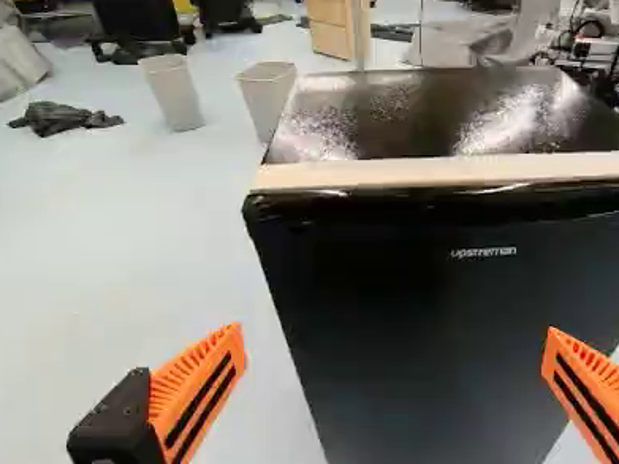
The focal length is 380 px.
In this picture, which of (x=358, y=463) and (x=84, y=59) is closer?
(x=358, y=463)

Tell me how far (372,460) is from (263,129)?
1858mm

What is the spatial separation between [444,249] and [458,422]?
399 mm

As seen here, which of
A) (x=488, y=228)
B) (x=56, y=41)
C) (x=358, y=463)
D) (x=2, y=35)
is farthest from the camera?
(x=56, y=41)

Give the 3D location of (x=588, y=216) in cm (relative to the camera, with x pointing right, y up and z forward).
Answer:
(27.4, 1.7, 32.5)

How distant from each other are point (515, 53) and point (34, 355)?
3.446 metres

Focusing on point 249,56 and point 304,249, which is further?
point 249,56

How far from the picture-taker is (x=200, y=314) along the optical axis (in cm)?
131.0

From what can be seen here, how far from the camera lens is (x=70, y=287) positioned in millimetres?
1521

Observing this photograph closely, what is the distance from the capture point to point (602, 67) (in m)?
1.800

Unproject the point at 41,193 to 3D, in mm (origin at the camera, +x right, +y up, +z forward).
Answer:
(-1234, 172, 2125)

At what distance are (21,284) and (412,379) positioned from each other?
1.557 metres

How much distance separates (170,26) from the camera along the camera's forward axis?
403.3cm

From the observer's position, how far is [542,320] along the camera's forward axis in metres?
0.420

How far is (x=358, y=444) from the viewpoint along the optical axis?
0.659 meters

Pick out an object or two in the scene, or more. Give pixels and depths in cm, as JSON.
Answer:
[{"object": "fridge", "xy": [431, 119], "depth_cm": 48.3}]

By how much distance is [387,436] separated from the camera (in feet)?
2.072

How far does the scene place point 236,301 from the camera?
1.329 m
